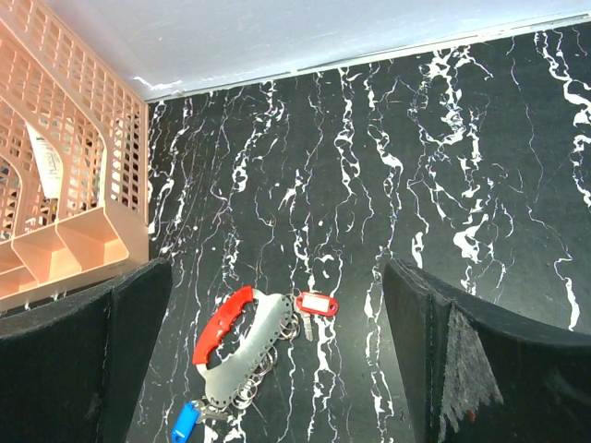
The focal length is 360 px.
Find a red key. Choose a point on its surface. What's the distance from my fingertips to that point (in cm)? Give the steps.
Where the fingertips would meet: pixel (276, 265), depth ≈ 14.9 cm
Red key: pixel (310, 302), depth ≈ 42.8 cm
Forward = object depth - fingertip depth = 42.8 - 14.9 = 27.9 cm
Right of the fingertips ≈ 2.5 cm
Down from the fingertips ≈ 7.4 cm
Distance = sqrt(forward^2 + right^2 + down^2) = sqrt(27.9^2 + 2.5^2 + 7.4^2) = 29.0 cm
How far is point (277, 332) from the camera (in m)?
0.435
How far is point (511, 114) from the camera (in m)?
0.443
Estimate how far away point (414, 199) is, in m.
0.443
